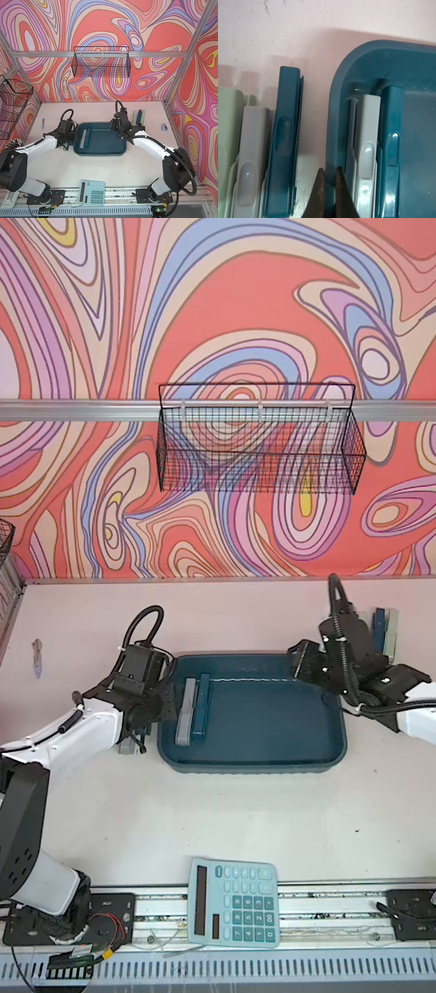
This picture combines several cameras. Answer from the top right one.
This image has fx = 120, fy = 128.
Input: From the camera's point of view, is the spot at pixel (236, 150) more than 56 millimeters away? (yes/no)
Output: yes
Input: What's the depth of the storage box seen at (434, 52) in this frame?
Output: 11.2 centimeters
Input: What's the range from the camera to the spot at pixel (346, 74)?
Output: 9.9 centimeters
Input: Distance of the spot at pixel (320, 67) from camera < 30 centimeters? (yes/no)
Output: yes
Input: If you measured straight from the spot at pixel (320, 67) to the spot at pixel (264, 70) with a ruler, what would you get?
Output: 6.9 centimeters
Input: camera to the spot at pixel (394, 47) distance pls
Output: 10.5 centimeters
